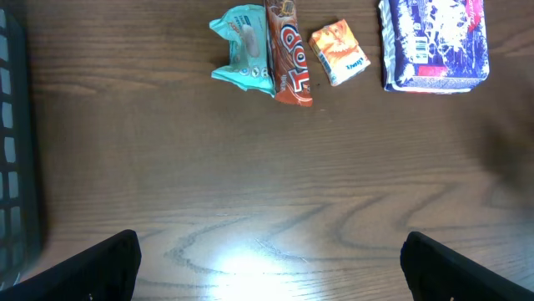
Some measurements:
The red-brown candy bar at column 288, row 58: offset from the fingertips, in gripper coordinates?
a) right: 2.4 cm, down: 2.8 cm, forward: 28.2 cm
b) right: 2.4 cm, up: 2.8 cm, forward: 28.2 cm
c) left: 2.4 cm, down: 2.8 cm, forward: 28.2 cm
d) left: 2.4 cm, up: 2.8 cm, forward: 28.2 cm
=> b)
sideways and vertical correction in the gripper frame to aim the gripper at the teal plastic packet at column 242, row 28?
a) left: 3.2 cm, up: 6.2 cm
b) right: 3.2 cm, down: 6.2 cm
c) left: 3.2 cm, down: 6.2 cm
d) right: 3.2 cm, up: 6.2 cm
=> a)
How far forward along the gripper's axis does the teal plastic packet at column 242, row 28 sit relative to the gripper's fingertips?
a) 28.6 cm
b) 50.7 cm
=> a)
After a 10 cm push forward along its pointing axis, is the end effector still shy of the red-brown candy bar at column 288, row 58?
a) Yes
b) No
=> a)
